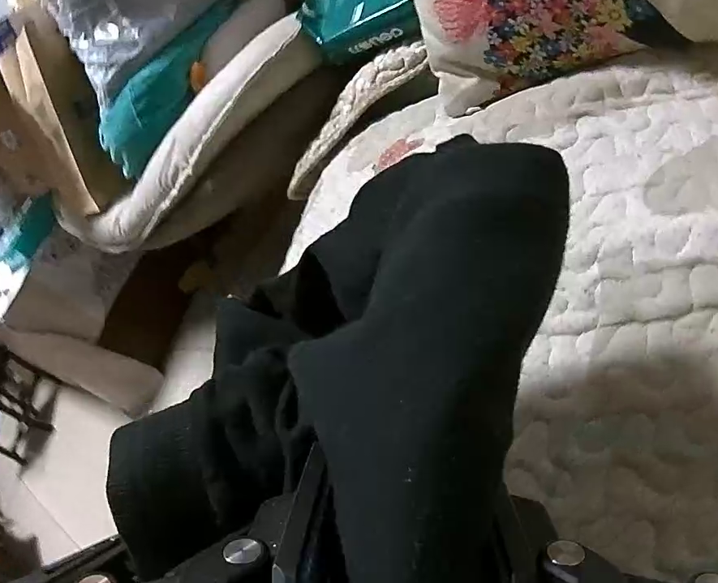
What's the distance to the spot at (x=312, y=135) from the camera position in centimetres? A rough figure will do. 50
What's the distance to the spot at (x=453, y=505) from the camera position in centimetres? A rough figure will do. 8
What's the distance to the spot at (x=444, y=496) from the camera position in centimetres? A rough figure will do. 8
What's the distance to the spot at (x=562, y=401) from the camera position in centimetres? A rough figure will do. 20
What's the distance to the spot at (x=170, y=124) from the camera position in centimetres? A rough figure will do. 57
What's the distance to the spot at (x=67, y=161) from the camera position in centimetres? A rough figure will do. 68
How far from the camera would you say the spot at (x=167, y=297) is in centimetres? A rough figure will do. 121
